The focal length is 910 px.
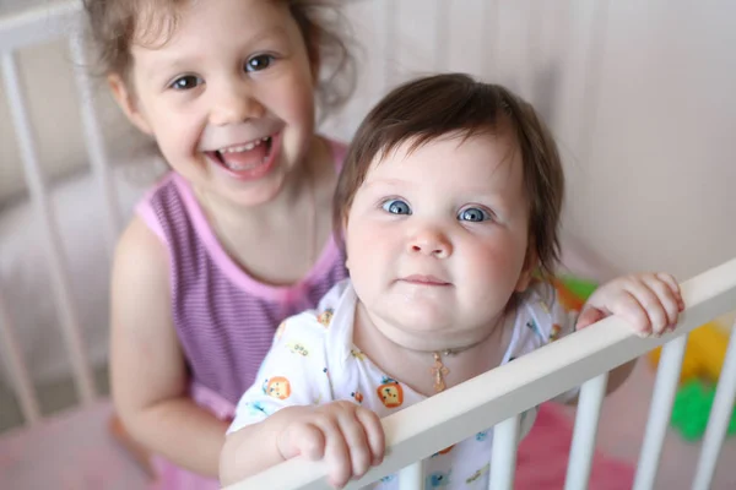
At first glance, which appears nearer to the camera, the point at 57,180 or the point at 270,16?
the point at 270,16

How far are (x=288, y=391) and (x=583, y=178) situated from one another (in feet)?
2.71

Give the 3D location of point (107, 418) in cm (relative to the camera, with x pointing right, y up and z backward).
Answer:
(-34, -23, -120)

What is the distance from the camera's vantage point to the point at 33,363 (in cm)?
140

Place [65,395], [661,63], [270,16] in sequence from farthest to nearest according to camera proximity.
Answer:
[65,395]
[661,63]
[270,16]

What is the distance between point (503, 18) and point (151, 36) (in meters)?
0.74

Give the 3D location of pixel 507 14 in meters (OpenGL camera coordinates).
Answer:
(0.21, 0.35, -1.37)

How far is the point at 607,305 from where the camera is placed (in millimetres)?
699

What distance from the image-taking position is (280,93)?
31.9 inches

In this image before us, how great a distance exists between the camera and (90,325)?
4.71ft

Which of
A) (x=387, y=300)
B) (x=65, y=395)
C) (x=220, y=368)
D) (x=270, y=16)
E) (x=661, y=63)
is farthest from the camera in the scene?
(x=65, y=395)

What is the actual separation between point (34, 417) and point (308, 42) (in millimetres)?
622

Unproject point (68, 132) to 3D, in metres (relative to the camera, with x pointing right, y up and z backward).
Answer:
(-0.53, 0.20, -1.61)

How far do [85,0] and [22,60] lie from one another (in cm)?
81

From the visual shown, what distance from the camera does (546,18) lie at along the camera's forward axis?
4.38 ft

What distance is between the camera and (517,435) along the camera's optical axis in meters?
0.59

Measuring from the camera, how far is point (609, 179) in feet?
4.47

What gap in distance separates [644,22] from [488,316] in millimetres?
704

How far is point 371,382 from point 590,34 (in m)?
0.76

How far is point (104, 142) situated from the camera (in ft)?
3.57

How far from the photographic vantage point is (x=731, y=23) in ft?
3.57

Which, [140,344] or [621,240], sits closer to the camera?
[140,344]

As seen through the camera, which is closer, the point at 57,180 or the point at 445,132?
the point at 445,132
